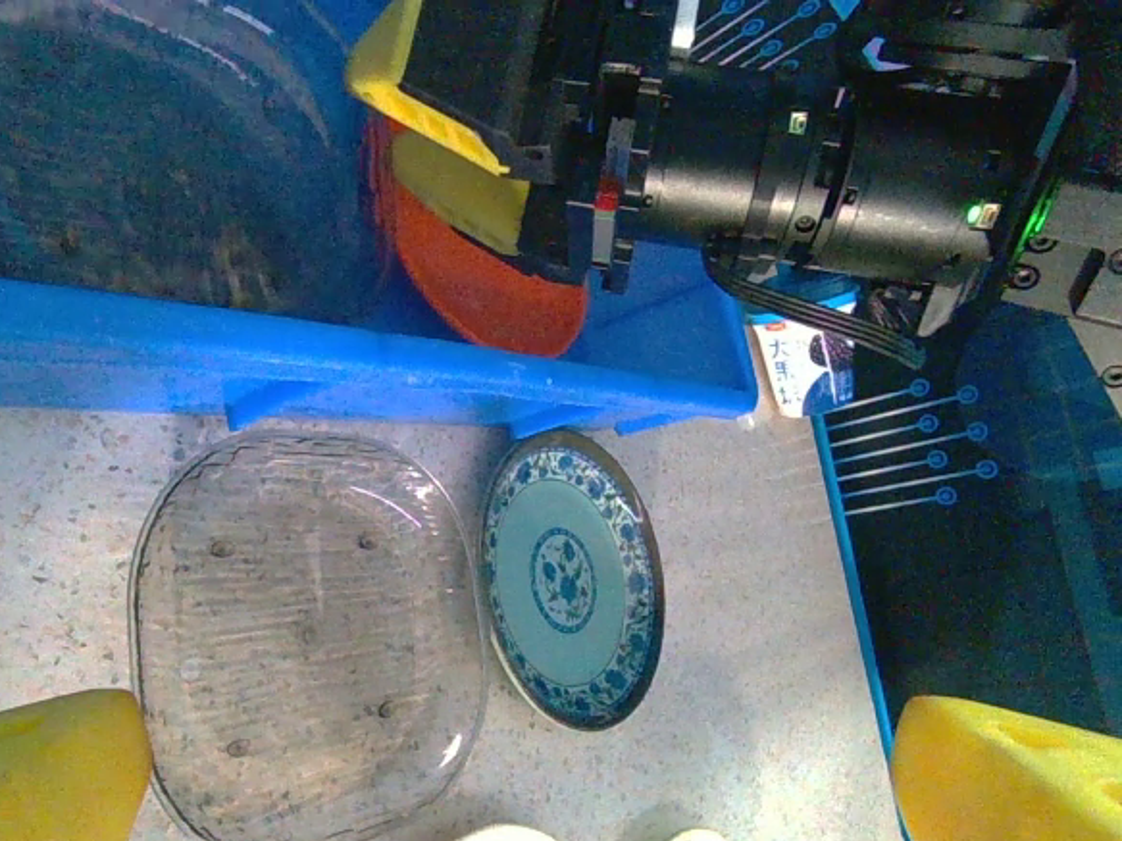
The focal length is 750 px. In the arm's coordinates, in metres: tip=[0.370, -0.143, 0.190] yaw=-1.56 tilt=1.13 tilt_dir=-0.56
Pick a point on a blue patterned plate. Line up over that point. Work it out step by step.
Blue patterned plate: pixel (570, 578)
Spot straight below the gripper: (30, 749)
Offset right in the picture ≈ 0.234 m
Offset up in the picture ≈ 0.090 m
Picture right, in the arm's axes = (cos(yaw), sin(yaw)) = (cos(-1.56), sin(-1.56)) = (0.011, -1.000)
Picture up, in the arm's axes = (-sin(yaw), cos(yaw)) = (1.000, 0.011)
Move = offset right × picture right + offset up × picture up = 0.234 × (0.011, -1.000) + 0.090 × (1.000, 0.011) = (0.093, -0.233) m
Goal = tip + move = (0.370, -0.143) + (0.093, -0.233) = (0.463, -0.376) m
Distance to move = √(0.093² + (-0.233)²) = 0.251 m
Already lined up (within 0.02 m)? 0.251 ≥ 0.02, so no
